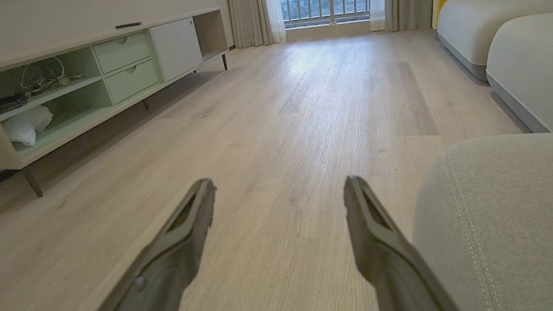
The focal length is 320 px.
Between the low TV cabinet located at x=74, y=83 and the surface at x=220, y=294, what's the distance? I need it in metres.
approximately 1.14 metres

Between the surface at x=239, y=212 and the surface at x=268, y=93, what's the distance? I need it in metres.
approximately 1.20 metres

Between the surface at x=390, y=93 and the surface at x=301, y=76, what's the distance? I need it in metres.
approximately 0.76 metres

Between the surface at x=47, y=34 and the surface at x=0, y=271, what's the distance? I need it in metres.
approximately 1.20 metres

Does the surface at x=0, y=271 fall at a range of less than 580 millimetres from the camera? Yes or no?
no

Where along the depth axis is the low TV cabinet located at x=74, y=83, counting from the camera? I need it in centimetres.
approximately 136 centimetres

